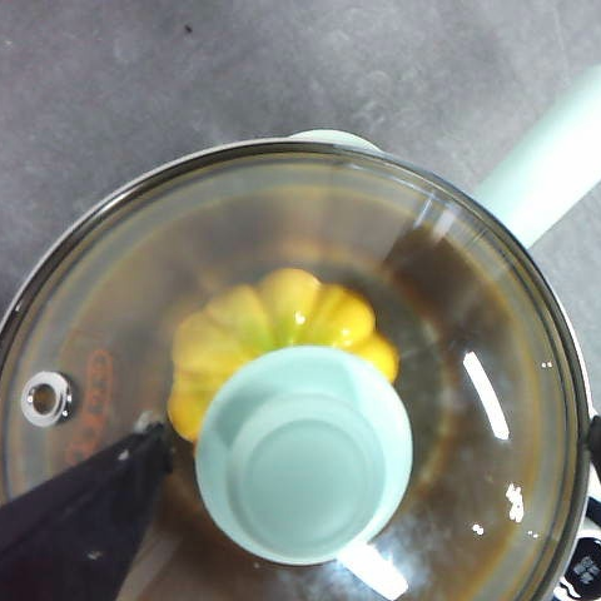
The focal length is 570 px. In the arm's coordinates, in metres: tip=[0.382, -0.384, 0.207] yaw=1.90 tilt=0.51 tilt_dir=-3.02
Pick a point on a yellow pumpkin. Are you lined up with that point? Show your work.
Yellow pumpkin: at (284, 319)
Spot straight below the gripper: (386, 437)
Error right in the picture ≈ -0.024 m
Error up in the picture ≈ 0.028 m
Picture right, in the arm's axes = (cos(yaw), sin(yaw)) = (cos(1.90), sin(1.90)) = (-0.323, 0.946)
Picture up, in the arm's axes = (-sin(yaw), cos(yaw)) = (-0.946, -0.323)
Move = error right * picture right + error up * picture up = -0.024 * (-0.323, 0.946) + 0.028 * (-0.946, -0.323) = (-0.019, -0.032) m
Goal = tip + move = (0.382, -0.384) + (-0.019, -0.032) = (0.363, -0.416) m
Length of the move = sqrt((-0.019)^2 + (-0.032)^2) = 0.037 m
Lined up (within 0.02 m)? 0.037 >= 0.02, so no
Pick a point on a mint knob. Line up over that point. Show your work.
Mint knob: at (303, 451)
Spot straight below the gripper: (386, 437)
Error right in the picture ≈ -0.017 m
Error up in the picture ≈ -0.001 m
Picture right, in the arm's axes = (cos(yaw), sin(yaw)) = (cos(1.90), sin(1.90)) = (-0.323, 0.946)
Picture up, in the arm's axes = (-sin(yaw), cos(yaw)) = (-0.946, -0.323)
Move = error right * picture right + error up * picture up = -0.017 * (-0.323, 0.946) + (-0.001) * (-0.946, -0.323) = (0.006, -0.016) m
Goal = tip + move = (0.382, -0.384) + (0.006, -0.016) = (0.388, -0.400) m
Length of the move = sqrt(0.006^2 + (-0.016)^2) = 0.017 m
Lined up before moving (within 0.02 m)? 0.017 < 0.02, so yes
